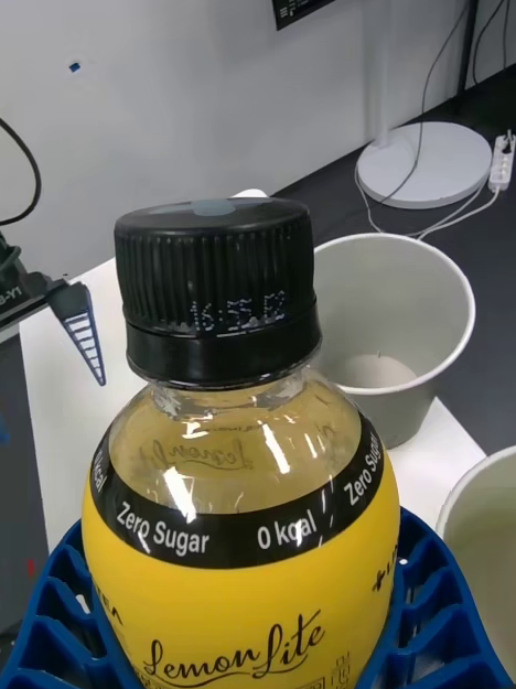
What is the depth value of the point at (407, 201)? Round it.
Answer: 187 centimeters
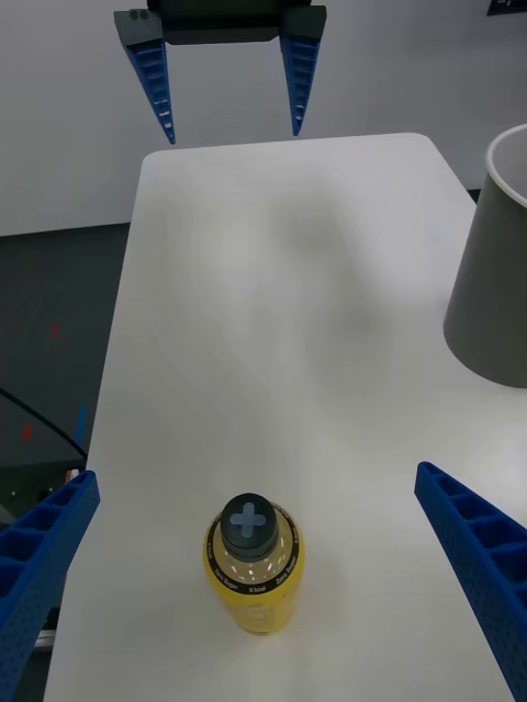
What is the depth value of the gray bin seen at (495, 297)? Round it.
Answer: 44 centimeters
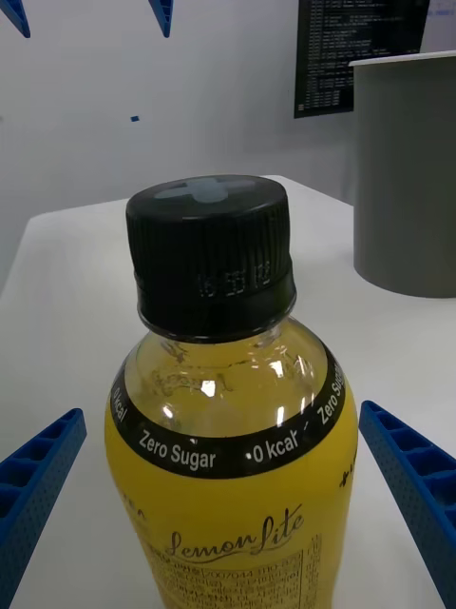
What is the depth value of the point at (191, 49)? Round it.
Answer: 153 centimeters
